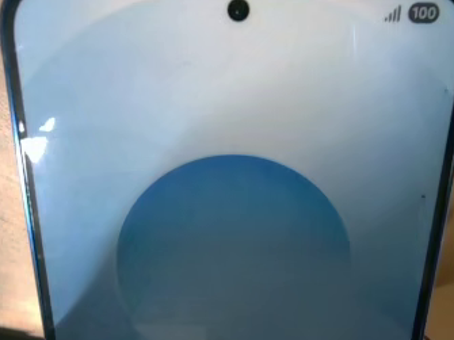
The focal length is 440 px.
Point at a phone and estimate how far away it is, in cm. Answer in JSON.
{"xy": [239, 109], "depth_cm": 6.9}
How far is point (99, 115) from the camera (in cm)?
7.0
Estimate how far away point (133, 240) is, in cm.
7.8
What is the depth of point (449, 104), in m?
0.07
